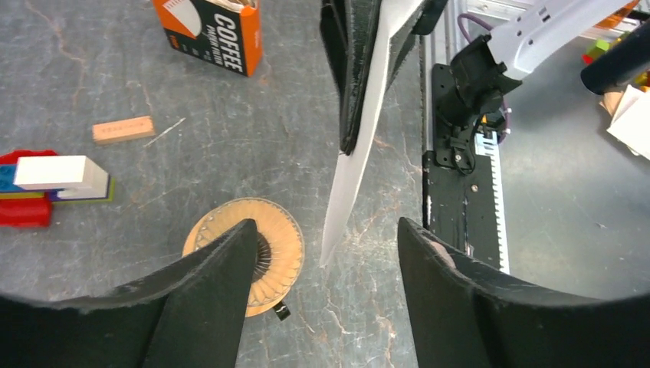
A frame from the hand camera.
> Would a 0.13m advance of the TCP along its approach vector fall short of the small wooden block @ x=123, y=130? Write 1 for yes and 0 for no.
1
> how far ahead of the gripper tips is the orange box @ x=213, y=28 along its axis
(in meters)
Around 0.365m.
> How far ahead, along the approach direction, is the filter @ x=278, y=264 from the gripper fingers? (in meters)
Around 0.077m.
> Quick one: fingertip distance to the white block @ x=68, y=172? (in meters)
Around 0.355m.
> Would you say the filter @ x=278, y=264 is left or right of the gripper?
Left.
> distance left right from fingers to the orange box @ x=213, y=28? (in meters)
Left 0.153m.
